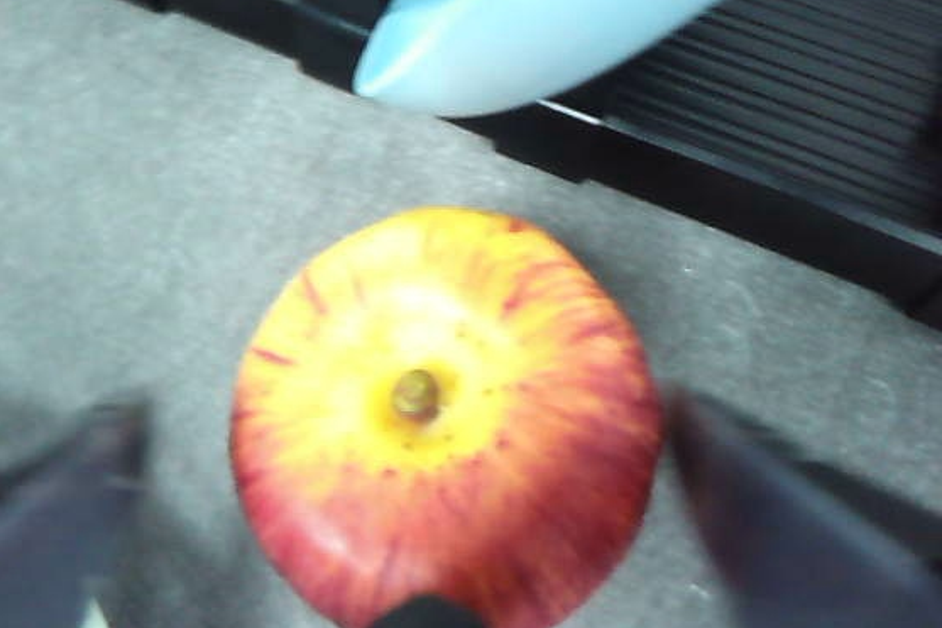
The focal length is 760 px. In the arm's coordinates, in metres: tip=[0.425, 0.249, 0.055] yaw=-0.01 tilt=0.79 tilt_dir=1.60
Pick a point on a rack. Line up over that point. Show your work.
Rack: at (773, 121)
Where the gripper would land: (413, 400)
Error right in the picture ≈ 0.084 m
Error up in the picture ≈ 0.073 m
Picture right, in the arm's axes = (cos(yaw), sin(yaw)) = (cos(-0.01), sin(-0.01)) = (1.000, -0.010)
Picture up, in the arm's axes = (-sin(yaw), cos(yaw)) = (0.010, 1.000)
Move = error right × picture right + error up × picture up = 0.084 × (1.000, -0.010) + 0.073 × (0.010, 1.000) = (0.085, 0.072) m
Goal = tip + move = (0.425, 0.249) + (0.085, 0.072) = (0.510, 0.321) m
Distance to move = √(0.085² + 0.072²) = 0.111 m
Lined up already (within 0.02 m)? 0.111 ≥ 0.02, so no
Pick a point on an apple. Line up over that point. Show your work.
Apple: at (443, 418)
Where the gripper would land: (413, 400)
Error right in the picture ≈ 0.005 m
Error up in the picture ≈ -0.009 m
Picture right, in the arm's axes = (cos(yaw), sin(yaw)) = (cos(-0.01), sin(-0.01)) = (1.000, -0.010)
Picture up, in the arm's axes = (-sin(yaw), cos(yaw)) = (0.010, 1.000)
Move = error right × picture right + error up × picture up = 0.005 × (1.000, -0.010) + (-0.009) × (0.010, 1.000) = (0.005, -0.009) m
Goal = tip + move = (0.425, 0.249) + (0.005, -0.009) = (0.430, 0.240) m
Distance to move = √(0.005² + (-0.009)²) = 0.010 m
Lined up already (within 0.02 m)? 0.010 < 0.02, so yes
